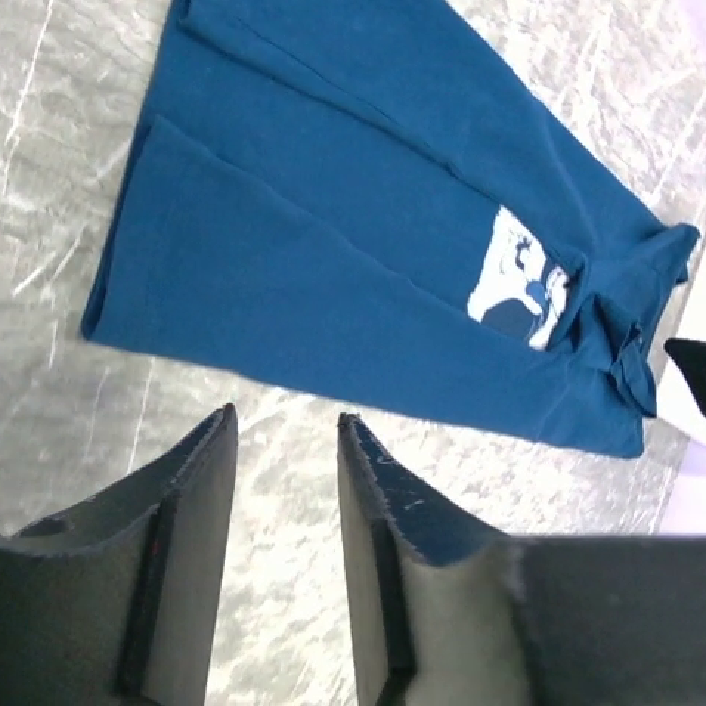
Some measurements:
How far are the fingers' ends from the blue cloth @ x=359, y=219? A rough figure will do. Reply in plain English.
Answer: The straight-line distance between the gripper tips and the blue cloth @ x=359, y=219 is 21 centimeters.
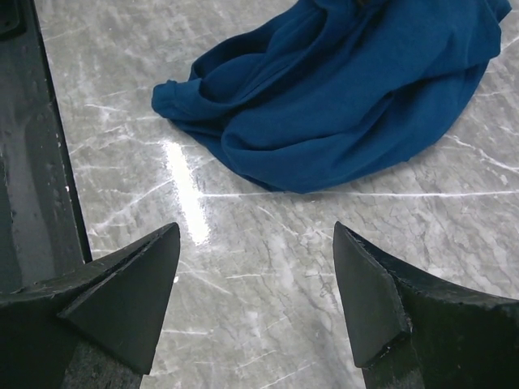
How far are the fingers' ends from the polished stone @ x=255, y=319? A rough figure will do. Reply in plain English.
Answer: The straight-line distance between the gripper tips and the polished stone @ x=255, y=319 is 16 centimeters.
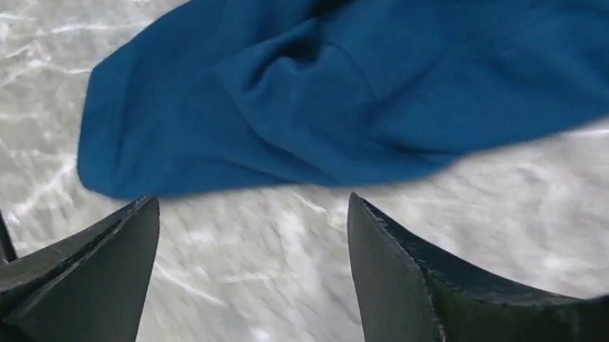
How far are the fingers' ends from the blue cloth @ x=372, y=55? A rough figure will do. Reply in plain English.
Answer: The straight-line distance between the gripper tips and the blue cloth @ x=372, y=55 is 9 centimeters.
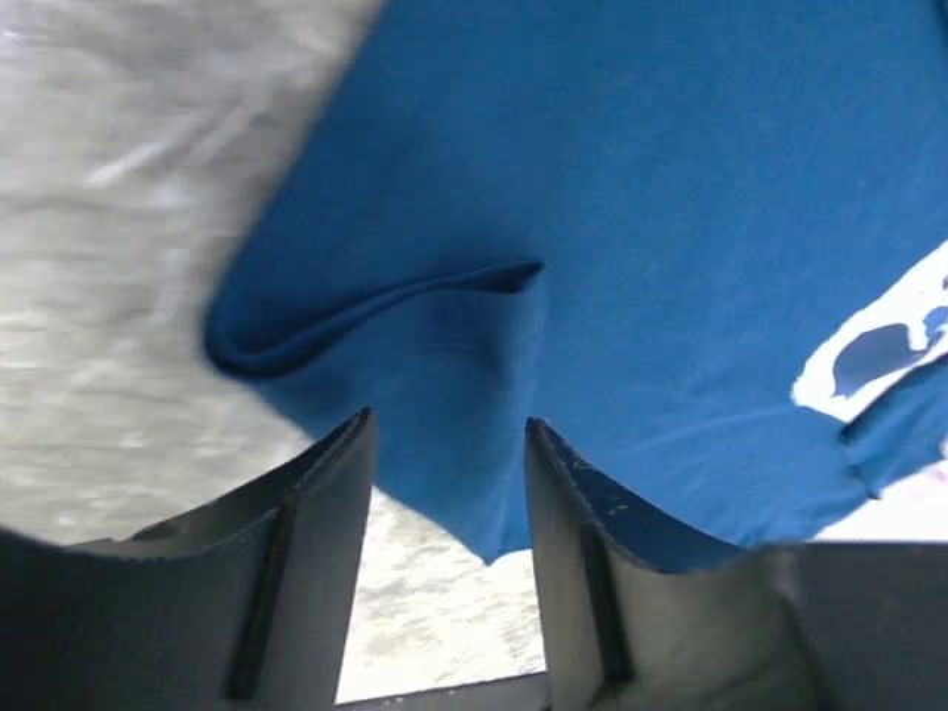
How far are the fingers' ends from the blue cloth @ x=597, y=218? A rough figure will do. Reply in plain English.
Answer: The straight-line distance between the gripper tips and the blue cloth @ x=597, y=218 is 7 centimeters.
